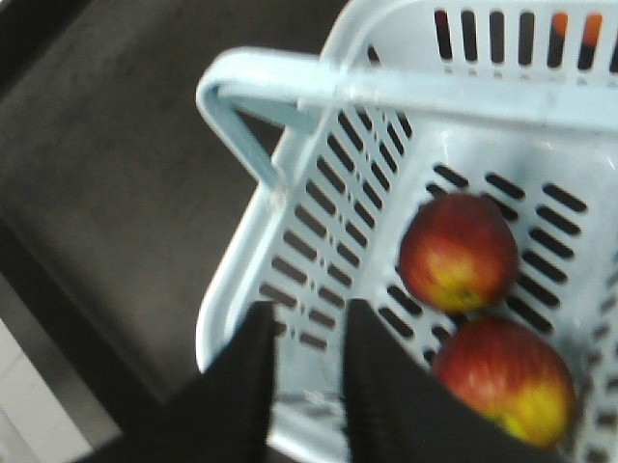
**nearer the camera? the surface at <550, 390> or the surface at <484, 269>
Options: the surface at <484, 269> | the surface at <550, 390>**
the surface at <550, 390>

**From the camera's point of view, how much farther is the surface at <256, 16> than the surface at <256, 171>?
Options: 327 millimeters | 705 millimeters | 1521 millimeters**
327 millimeters

**Can you see whether the surface at <229, 26> or the surface at <532, 366> is farther from the camera?
Options: the surface at <532, 366> | the surface at <229, 26>**
the surface at <229, 26>

**Can you estimate how far the surface at <532, 366> is from the surface at <229, 26>?
Options: 858 millimeters | 492 millimeters**
492 millimeters

**Find the real distance, not the image one, between the surface at <550, 390> and the surface at <484, 269>.
Options: 73 millimeters | 148 millimeters | 36 millimeters | 301 millimeters**
73 millimeters

**Camera distance of the surface at <126, 15>?
Options: 356 millimeters | 1189 millimeters | 2173 millimeters | 651 millimeters**
651 millimeters

